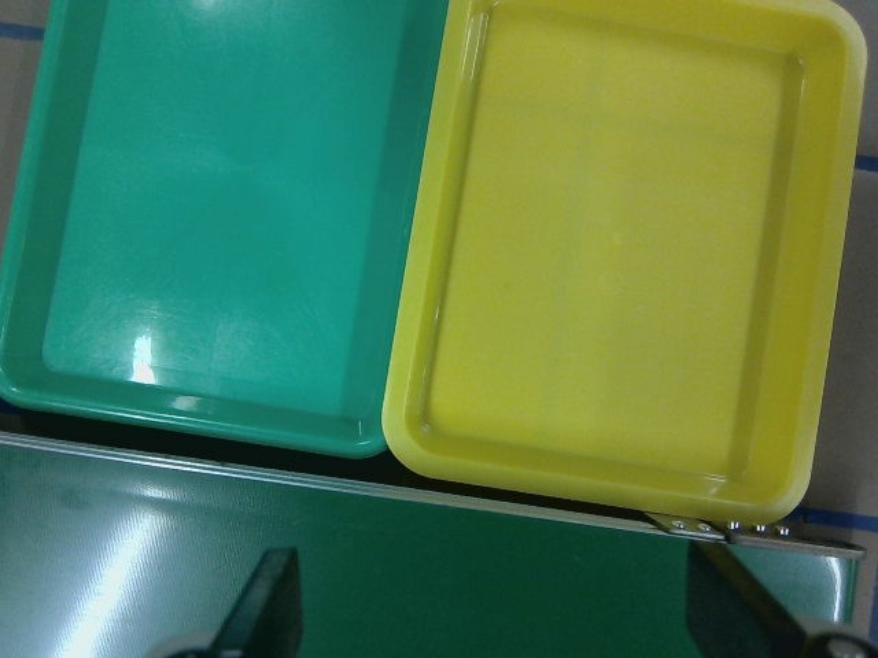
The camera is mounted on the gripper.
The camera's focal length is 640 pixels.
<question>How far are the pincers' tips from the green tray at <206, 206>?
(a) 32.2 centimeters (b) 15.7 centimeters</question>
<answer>a</answer>
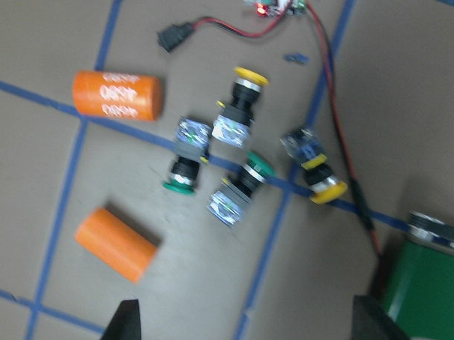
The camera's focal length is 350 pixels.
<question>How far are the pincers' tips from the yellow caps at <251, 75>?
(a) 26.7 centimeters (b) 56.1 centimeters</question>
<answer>a</answer>
